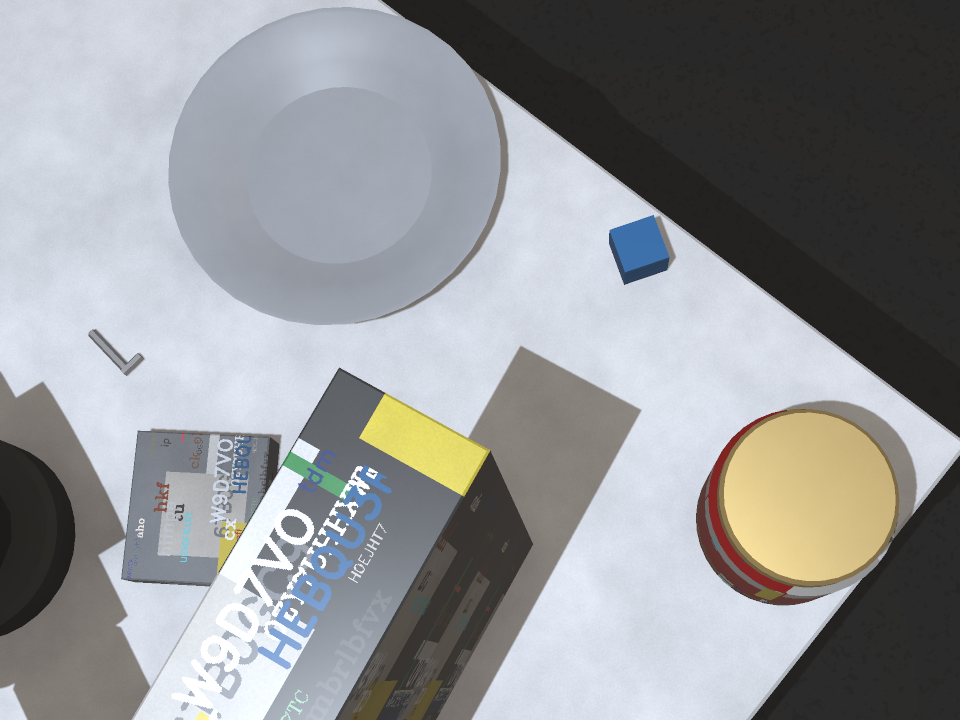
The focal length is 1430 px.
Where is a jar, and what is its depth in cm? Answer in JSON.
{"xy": [797, 507], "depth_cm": 64.4}
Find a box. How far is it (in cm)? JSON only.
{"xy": [192, 503], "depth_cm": 75.3}
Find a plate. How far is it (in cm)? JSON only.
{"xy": [334, 166], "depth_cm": 81.1}
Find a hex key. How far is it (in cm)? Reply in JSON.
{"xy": [114, 354], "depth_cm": 79.6}
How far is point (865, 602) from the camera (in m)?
1.552
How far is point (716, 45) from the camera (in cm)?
170.6
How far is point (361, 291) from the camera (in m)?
0.783
